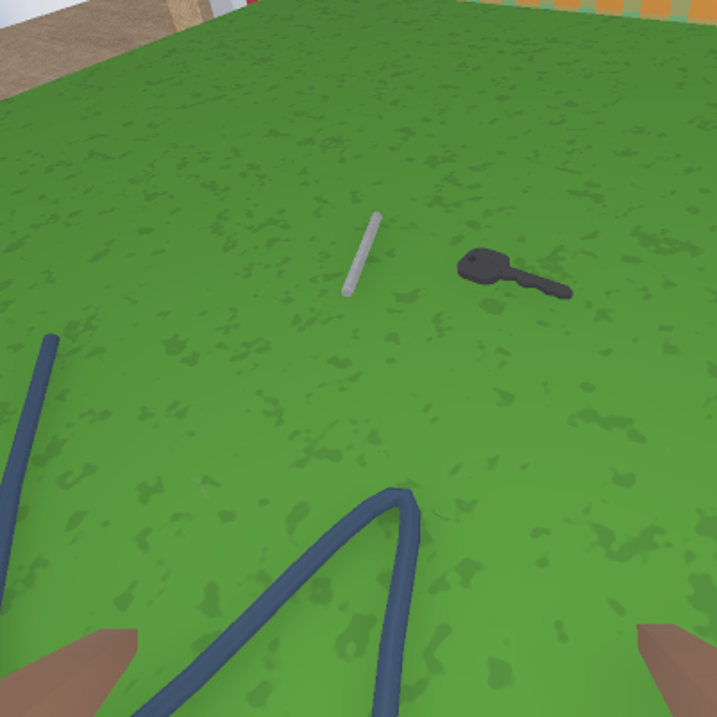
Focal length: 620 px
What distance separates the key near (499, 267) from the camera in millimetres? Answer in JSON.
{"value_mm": 241}

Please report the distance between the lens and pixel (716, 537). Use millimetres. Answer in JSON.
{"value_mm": 153}

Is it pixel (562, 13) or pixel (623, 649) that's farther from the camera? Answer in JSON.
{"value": "pixel (562, 13)"}

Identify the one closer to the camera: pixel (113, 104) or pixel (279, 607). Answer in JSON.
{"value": "pixel (279, 607)"}

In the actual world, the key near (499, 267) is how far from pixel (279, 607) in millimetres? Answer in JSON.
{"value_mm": 148}

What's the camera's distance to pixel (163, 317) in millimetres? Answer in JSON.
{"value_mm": 257}

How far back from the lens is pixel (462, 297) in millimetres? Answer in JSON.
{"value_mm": 236}

